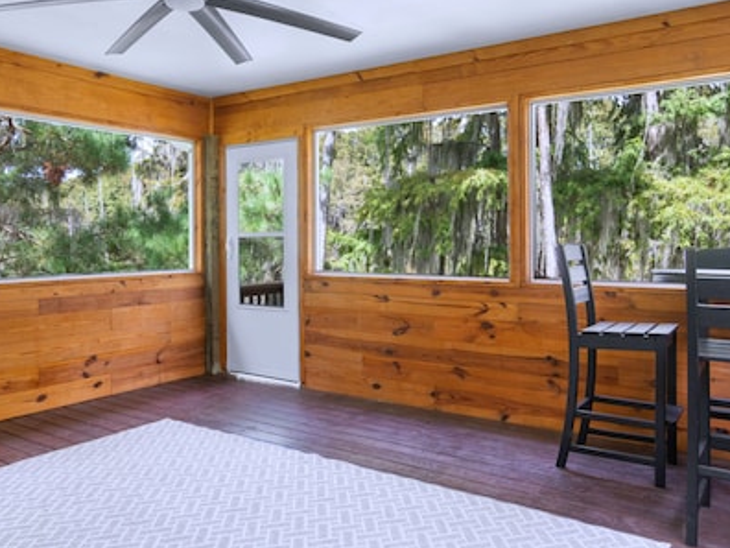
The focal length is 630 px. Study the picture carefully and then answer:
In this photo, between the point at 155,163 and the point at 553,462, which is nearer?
the point at 553,462

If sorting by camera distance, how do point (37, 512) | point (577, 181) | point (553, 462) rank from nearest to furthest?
point (37, 512)
point (553, 462)
point (577, 181)

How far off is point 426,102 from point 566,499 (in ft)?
8.83

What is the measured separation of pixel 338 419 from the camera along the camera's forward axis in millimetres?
4090

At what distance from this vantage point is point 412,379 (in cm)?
448

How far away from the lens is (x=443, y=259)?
14.7 ft

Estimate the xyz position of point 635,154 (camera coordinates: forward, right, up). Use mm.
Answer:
(3821, 1557, 703)

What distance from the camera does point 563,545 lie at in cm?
245

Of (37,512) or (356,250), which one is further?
(356,250)

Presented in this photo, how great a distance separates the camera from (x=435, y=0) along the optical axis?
3.32 meters

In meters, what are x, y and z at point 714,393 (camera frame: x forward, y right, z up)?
(3.55, 1.83, -0.63)

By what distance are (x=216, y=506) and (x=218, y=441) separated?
88cm

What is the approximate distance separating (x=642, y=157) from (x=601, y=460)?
5.64 feet

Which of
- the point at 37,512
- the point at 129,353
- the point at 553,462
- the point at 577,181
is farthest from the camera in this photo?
the point at 129,353

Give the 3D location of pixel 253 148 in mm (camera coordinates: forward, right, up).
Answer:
(5190, -942, 1055)

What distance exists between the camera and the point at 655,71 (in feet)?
12.0

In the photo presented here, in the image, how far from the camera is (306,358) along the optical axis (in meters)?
4.97

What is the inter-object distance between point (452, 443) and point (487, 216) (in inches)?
60.1

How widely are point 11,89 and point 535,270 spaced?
3602mm

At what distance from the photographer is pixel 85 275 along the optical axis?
14.6 ft

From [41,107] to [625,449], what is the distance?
13.9ft

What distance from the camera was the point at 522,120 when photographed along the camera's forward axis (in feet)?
13.4

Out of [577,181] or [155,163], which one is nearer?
[577,181]
